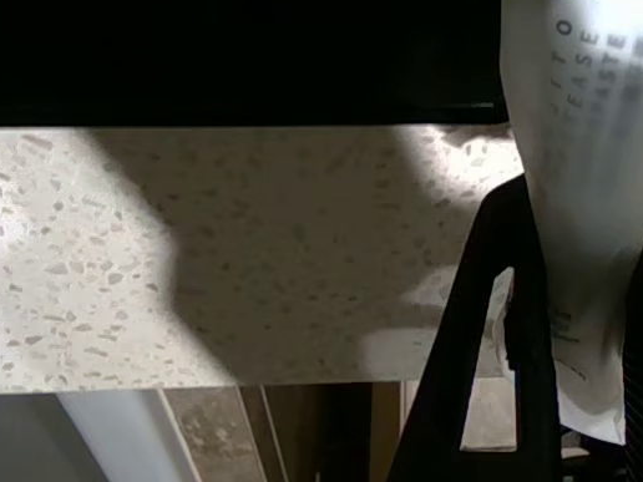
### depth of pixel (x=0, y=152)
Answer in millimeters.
I'd estimate 193 mm.

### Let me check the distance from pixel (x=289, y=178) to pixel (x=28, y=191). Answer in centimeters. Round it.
They're about 6 cm apart.

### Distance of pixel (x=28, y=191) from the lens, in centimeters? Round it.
The camera is 20 cm from pixel (x=28, y=191).

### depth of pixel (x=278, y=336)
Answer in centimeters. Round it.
Pixel (x=278, y=336) sits about 23 cm away.

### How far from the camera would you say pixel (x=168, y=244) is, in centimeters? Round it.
Approximately 21 cm.

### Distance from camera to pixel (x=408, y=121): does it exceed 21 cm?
No.

